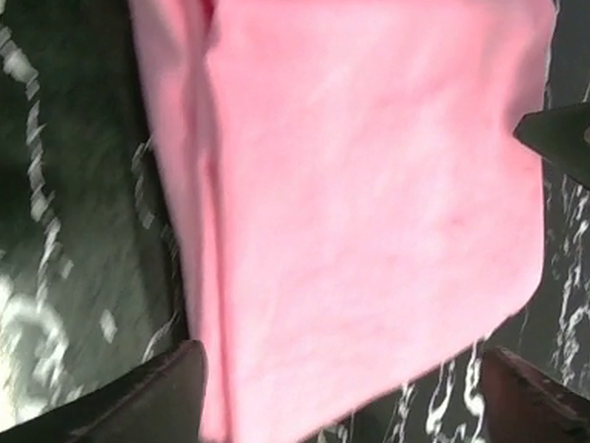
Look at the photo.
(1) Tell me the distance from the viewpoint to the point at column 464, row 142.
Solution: 0.290 metres
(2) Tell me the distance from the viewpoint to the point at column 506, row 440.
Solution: 0.122 metres
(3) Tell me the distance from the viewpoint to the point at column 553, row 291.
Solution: 0.443 metres
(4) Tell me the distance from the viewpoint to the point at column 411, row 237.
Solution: 0.277 metres
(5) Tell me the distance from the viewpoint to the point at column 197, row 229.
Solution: 0.220 metres
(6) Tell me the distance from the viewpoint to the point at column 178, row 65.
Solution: 0.212 metres
